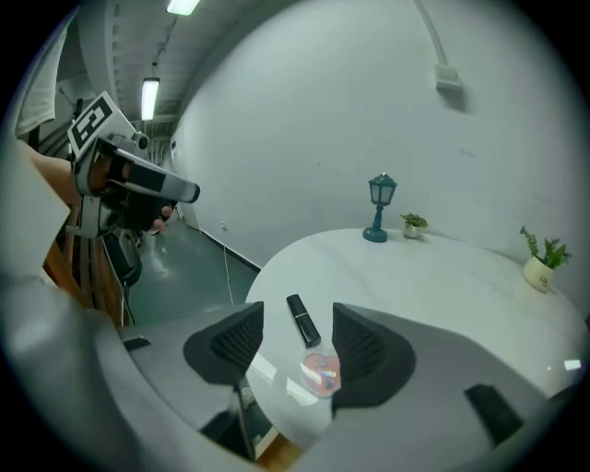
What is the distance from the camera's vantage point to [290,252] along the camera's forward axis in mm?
360

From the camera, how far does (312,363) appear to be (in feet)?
0.43

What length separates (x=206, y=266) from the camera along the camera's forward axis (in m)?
1.48

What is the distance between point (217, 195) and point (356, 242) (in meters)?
1.54

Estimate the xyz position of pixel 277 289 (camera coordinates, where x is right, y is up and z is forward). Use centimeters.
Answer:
(-3.6, -9.7, 24.3)

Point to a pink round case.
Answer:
[321,371]

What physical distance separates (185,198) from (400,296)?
350 mm

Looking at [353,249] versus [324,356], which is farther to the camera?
[353,249]

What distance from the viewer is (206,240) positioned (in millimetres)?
2091

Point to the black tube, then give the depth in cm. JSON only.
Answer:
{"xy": [300, 321], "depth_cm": 16.9}

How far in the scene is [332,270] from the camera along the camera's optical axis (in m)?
0.29

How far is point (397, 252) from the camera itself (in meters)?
0.33

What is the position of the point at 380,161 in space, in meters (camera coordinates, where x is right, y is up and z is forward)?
(0.328, 0.295, 0.466)

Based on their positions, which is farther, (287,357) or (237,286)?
(237,286)

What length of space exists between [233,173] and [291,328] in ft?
4.13

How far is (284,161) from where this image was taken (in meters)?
0.74

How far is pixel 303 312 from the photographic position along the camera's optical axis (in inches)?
7.14

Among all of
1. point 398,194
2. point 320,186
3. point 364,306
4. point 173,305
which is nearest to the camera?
point 364,306

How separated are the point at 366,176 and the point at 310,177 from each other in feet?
0.92
